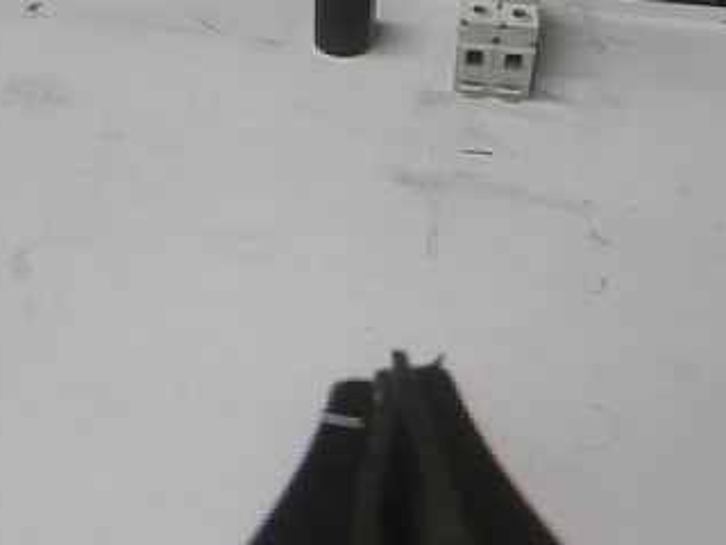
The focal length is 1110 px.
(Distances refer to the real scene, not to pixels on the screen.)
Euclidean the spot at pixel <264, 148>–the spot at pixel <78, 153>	3 inches.
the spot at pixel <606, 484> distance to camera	15 inches.
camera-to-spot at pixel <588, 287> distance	17 inches.
